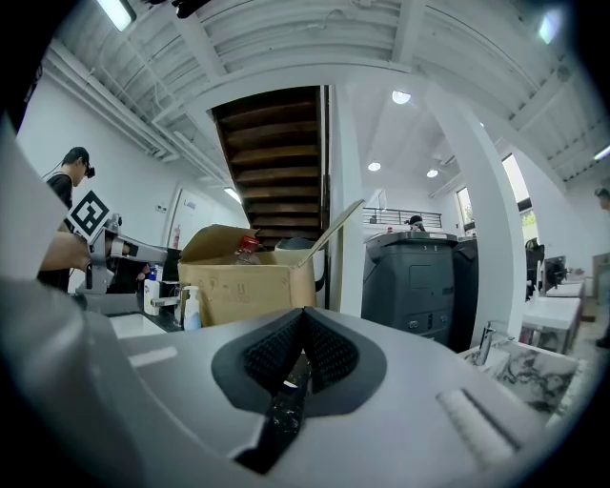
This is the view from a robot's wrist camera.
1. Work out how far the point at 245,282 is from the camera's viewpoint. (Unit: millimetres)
402 millimetres
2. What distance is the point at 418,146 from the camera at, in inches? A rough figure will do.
132 inches
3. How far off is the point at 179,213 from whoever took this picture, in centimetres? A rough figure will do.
214 centimetres
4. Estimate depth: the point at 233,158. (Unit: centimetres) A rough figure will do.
163 centimetres
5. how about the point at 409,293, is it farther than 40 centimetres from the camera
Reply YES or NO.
YES
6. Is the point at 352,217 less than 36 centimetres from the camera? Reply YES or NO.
NO
